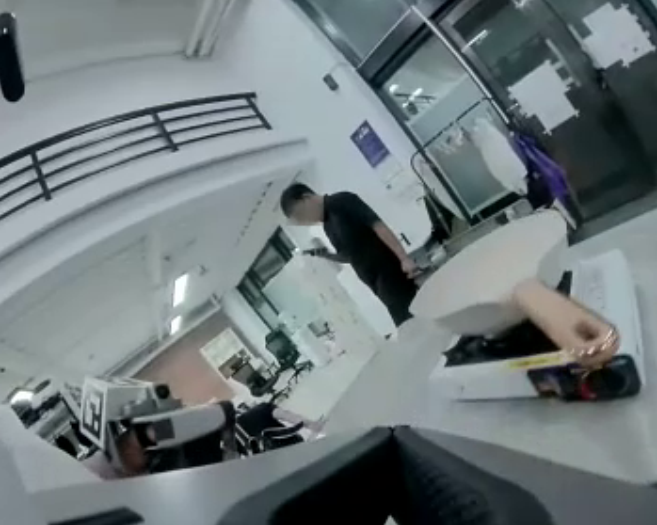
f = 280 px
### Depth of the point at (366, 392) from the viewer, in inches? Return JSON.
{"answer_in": 29.9}

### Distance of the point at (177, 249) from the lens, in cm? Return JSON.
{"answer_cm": 382.9}

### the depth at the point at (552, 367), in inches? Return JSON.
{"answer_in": 10.3}

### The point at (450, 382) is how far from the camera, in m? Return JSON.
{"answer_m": 0.419}

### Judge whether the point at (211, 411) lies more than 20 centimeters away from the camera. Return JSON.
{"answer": true}

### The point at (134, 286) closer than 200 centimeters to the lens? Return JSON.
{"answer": false}

